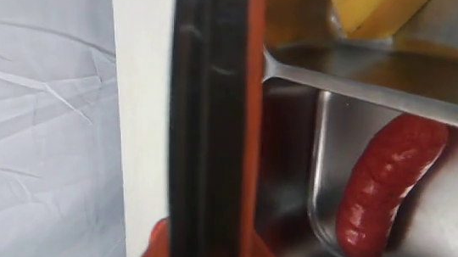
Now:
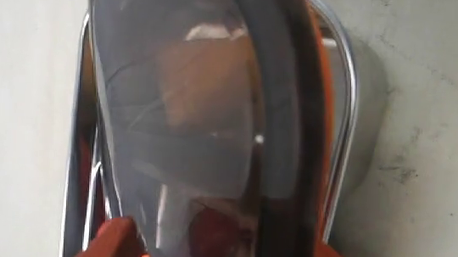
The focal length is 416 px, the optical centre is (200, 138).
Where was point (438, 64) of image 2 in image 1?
out of view
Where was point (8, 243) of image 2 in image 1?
[158, 182]
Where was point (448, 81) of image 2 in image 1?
out of view
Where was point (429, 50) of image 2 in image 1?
out of view
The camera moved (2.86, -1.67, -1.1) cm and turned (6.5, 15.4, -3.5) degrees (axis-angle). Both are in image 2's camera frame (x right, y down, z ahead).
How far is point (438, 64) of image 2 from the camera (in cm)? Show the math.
Match in image 1: out of view, so can't triangulate
Depth ≈ 16.1 cm
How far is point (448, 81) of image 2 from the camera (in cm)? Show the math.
Match in image 1: out of view, so can't triangulate
Depth ≈ 15.9 cm
